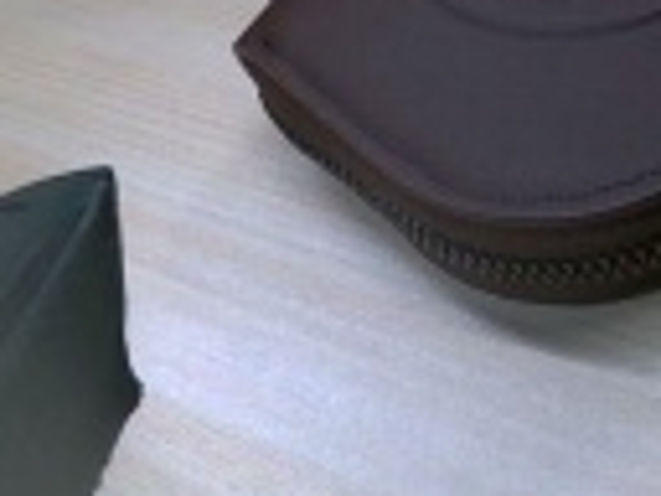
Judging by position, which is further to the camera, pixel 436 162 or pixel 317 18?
pixel 317 18

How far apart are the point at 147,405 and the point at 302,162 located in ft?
0.162

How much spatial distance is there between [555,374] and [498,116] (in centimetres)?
3.8

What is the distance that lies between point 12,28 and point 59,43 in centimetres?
1.6

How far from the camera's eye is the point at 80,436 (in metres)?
0.090

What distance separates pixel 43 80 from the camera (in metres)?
0.236

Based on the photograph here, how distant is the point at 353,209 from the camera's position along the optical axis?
0.190 metres

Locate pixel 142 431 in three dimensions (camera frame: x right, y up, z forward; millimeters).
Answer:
(-29, -29, 182)

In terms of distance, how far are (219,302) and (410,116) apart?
5.0 centimetres

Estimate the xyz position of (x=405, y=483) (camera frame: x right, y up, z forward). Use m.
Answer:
(0.011, -0.033, 0.162)

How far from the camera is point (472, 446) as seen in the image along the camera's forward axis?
161mm

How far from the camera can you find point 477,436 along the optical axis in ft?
0.530

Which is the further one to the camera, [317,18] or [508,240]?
[317,18]

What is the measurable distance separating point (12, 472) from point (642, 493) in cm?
9.8

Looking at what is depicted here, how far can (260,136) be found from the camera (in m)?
0.206

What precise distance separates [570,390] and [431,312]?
2.6cm

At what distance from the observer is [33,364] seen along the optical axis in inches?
3.12

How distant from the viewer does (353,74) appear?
169mm

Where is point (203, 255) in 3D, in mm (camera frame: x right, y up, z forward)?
(-22, -1, 196)

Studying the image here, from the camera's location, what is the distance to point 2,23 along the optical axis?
251 millimetres
